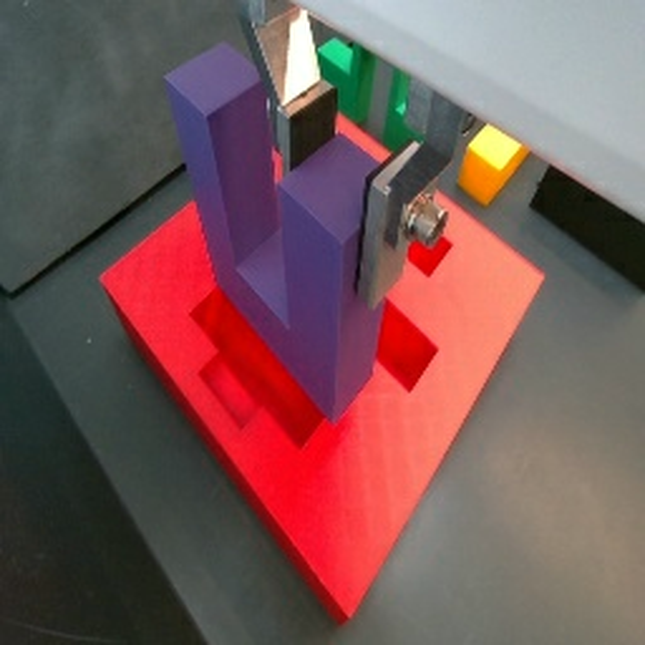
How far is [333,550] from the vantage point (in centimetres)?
20.6

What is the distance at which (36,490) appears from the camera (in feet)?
0.642

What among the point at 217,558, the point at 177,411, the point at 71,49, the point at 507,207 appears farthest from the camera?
the point at 507,207

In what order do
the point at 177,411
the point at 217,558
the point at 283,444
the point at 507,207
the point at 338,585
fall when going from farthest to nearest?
the point at 507,207
the point at 177,411
the point at 217,558
the point at 283,444
the point at 338,585

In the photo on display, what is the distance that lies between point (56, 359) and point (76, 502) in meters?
0.123

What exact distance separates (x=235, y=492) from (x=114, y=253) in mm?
202

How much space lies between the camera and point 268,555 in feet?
0.828

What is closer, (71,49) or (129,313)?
(129,313)

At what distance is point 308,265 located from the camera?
0.143 m

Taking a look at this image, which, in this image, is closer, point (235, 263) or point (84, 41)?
point (235, 263)

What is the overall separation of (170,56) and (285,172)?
31.3cm

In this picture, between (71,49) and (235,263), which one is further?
(71,49)

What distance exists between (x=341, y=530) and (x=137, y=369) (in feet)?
0.615

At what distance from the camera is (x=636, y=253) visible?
0.352 m

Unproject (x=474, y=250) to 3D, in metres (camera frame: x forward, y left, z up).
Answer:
(0.300, -0.122, 0.043)

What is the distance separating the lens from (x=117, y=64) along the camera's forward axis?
0.356 m

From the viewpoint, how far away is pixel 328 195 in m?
0.130

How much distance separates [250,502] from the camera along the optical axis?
252 millimetres

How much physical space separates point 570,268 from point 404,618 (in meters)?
0.287

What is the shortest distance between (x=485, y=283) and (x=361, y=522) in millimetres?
161

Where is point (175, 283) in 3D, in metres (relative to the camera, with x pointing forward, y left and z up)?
(0.274, 0.097, 0.022)

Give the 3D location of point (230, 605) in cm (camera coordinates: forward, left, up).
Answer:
(23.9, 5.2, -12.9)

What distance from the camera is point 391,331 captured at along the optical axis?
29.2 centimetres
